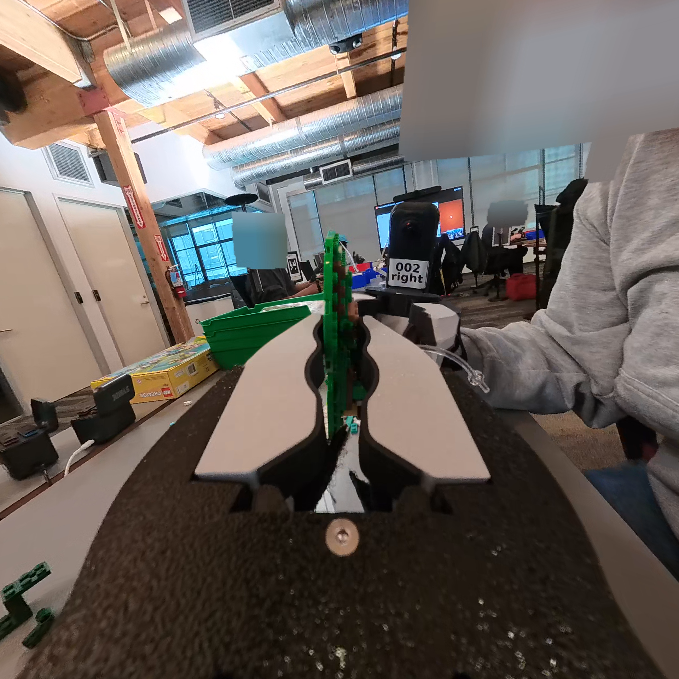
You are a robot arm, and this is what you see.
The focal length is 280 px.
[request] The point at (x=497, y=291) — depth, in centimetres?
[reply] The point at (x=497, y=291) sits about 388.6 centimetres away.
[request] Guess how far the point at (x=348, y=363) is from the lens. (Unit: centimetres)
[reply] Somewhere near 13.2 centimetres.
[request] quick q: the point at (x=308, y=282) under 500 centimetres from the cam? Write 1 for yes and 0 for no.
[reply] 1
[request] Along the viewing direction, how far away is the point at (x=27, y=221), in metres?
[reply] 3.293 metres from the camera.
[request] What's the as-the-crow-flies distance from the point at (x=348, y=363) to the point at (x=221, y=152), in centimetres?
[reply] I get 550.8 centimetres.
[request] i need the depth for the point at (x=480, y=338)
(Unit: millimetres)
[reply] 312 millimetres from the camera.
